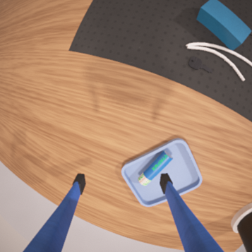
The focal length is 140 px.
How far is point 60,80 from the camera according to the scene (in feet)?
0.882

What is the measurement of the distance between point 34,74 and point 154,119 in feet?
1.008

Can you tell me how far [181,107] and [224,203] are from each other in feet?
0.767

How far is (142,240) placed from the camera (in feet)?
0.924

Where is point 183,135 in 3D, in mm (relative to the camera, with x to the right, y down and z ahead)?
(98, 15, 228)

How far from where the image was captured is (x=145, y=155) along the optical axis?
0.234 metres

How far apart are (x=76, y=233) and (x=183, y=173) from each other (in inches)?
88.01

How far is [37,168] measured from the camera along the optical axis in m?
0.326

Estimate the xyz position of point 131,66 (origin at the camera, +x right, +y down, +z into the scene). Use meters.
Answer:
(0.010, -0.105, 0.231)

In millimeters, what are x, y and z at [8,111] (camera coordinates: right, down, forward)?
(-368, -48, 332)

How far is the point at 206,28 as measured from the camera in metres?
0.186

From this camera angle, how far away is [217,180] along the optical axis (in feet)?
0.725

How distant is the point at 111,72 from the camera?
0.242 meters

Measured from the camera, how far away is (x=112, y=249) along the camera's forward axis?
150.8cm

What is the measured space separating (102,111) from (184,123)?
147 mm

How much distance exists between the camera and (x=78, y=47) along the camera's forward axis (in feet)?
0.816

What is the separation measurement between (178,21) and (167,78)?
0.117 meters

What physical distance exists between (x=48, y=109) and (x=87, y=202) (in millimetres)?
238
